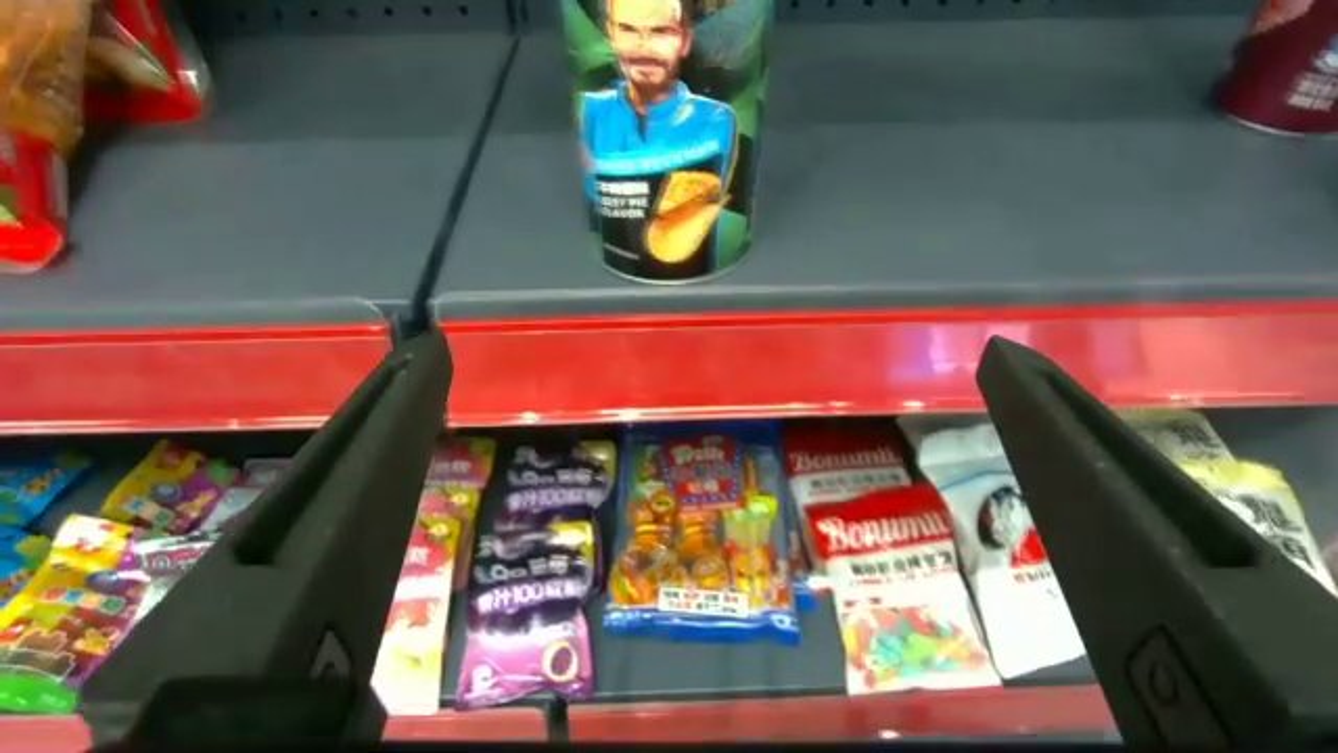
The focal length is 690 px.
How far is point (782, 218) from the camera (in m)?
0.276
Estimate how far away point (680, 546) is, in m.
0.590
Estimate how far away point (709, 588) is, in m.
0.569
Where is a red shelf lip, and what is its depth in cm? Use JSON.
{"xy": [996, 712], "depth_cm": 54.8}
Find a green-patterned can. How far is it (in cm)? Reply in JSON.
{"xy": [665, 55], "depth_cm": 18.9}
